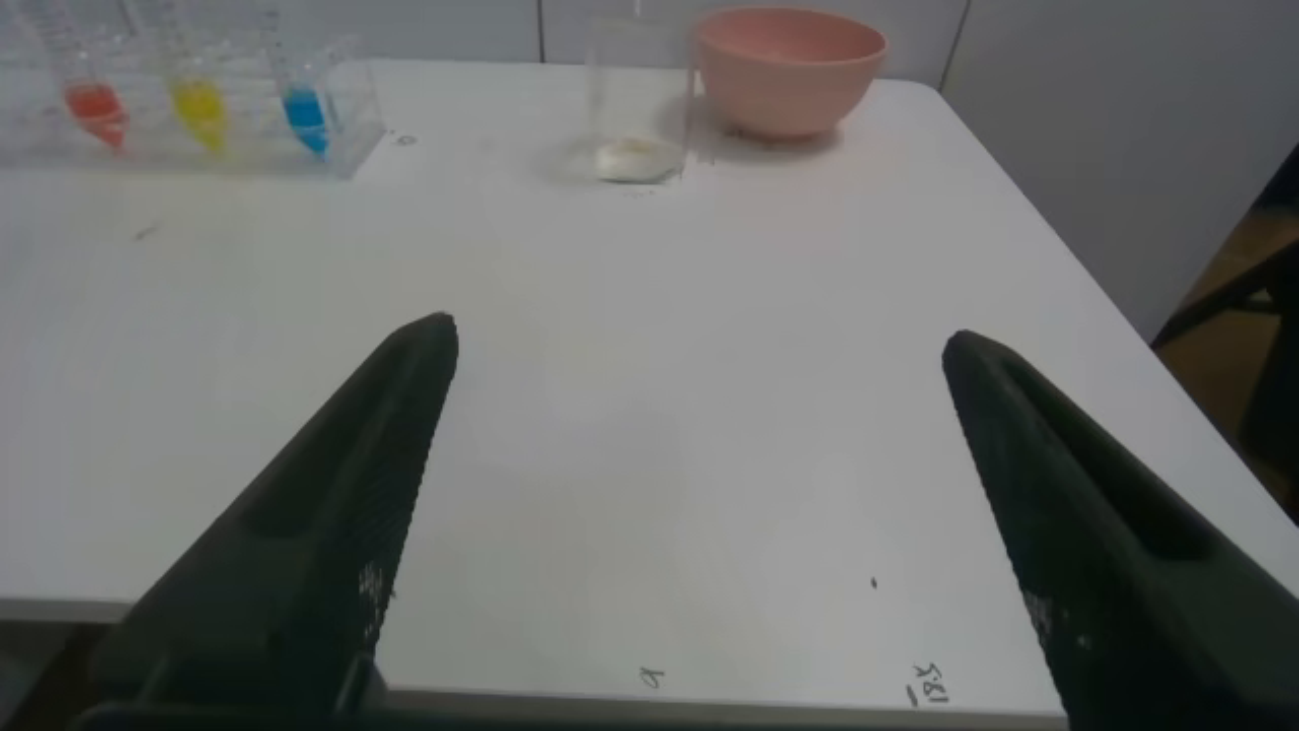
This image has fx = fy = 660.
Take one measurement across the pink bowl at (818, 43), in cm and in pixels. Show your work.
True span ≈ 12.7 cm
Edges: (701, 74), (875, 74)
Apparent span = 875 - 701 = 174 px
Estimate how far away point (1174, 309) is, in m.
0.835
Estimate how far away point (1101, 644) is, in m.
0.079
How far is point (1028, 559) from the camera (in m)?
0.095
